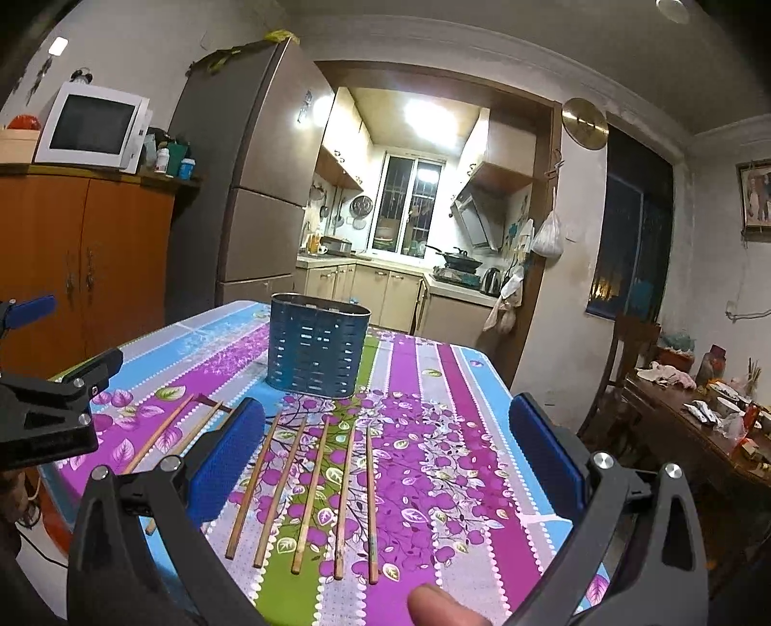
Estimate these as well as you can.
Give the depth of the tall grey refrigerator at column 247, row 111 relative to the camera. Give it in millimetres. Approximately 835 mm
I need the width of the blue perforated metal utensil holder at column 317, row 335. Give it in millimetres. Approximately 144 mm
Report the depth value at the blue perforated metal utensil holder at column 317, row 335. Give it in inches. Approximately 16.6 in
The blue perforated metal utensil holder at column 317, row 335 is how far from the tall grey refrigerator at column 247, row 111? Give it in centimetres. Approximately 101.6 cm
